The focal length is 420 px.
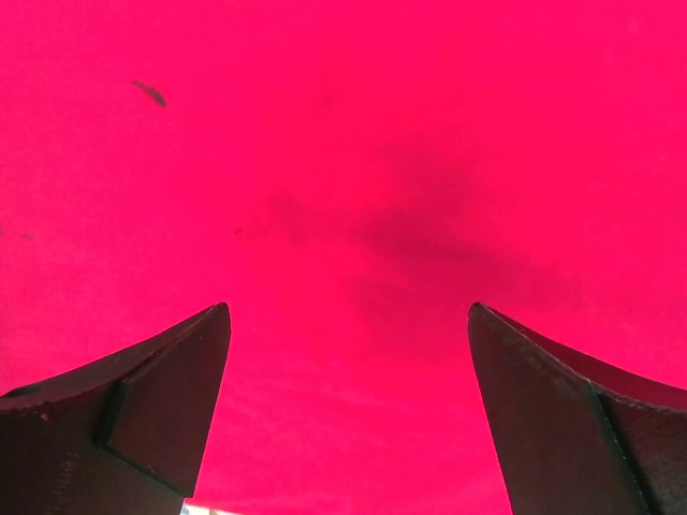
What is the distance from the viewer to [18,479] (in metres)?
0.06

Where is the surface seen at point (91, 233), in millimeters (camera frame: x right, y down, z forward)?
(-147, -17, 237)

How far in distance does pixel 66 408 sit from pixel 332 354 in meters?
0.17

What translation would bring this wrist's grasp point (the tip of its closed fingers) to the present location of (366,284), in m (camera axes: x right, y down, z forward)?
(0.009, -0.007, 0.063)

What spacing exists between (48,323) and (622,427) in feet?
1.02

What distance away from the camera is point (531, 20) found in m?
0.16

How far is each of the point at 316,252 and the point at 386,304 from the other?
44 mm

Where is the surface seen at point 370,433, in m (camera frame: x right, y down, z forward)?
(0.011, 0.097, 0.240)

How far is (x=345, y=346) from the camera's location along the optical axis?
0.741 ft

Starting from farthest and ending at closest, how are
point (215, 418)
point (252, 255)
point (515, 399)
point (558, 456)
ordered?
point (215, 418) > point (252, 255) > point (515, 399) > point (558, 456)

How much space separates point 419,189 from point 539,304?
78 mm

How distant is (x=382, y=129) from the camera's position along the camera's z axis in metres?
0.19

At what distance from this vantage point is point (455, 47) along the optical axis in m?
0.17

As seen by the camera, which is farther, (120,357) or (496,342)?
(496,342)

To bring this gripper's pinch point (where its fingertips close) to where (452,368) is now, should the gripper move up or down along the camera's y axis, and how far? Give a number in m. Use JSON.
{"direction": "down", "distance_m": 0.036}

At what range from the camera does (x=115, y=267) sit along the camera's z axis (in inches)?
9.48

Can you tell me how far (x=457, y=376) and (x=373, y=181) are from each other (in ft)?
0.35

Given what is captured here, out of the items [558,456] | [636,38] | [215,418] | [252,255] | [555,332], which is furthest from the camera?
[215,418]

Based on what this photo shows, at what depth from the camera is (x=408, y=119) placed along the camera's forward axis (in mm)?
184

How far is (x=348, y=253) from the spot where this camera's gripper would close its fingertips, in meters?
0.06

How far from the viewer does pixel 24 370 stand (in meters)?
0.28

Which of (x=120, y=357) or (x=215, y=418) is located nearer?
(x=120, y=357)

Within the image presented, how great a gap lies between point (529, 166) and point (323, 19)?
0.11 meters

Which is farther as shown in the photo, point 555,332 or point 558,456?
point 555,332

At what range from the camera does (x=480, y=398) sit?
21.8 centimetres

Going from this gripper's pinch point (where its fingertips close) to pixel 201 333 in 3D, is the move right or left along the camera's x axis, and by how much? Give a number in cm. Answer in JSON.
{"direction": "left", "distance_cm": 4.2}

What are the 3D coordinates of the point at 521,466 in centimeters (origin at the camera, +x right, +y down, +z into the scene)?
(4.2, 5.0, 10.4)
